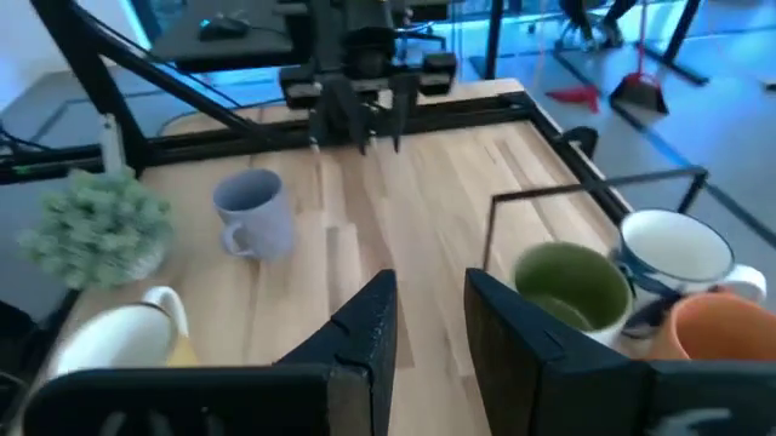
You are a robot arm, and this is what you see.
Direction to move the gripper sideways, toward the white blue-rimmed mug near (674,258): right.
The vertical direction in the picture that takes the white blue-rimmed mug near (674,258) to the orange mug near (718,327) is down.
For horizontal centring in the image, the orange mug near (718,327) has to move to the left.
